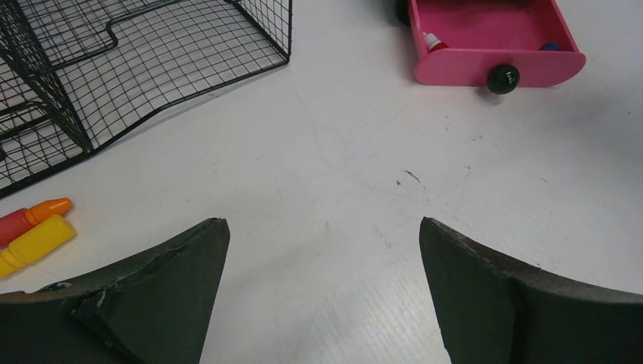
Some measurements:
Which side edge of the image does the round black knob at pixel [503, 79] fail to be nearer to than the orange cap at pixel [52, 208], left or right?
left
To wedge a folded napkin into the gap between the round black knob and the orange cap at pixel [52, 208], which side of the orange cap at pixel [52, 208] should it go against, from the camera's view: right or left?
right
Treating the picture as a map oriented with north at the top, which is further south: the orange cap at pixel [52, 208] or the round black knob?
the orange cap
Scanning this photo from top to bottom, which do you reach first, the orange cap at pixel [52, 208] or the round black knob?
the round black knob
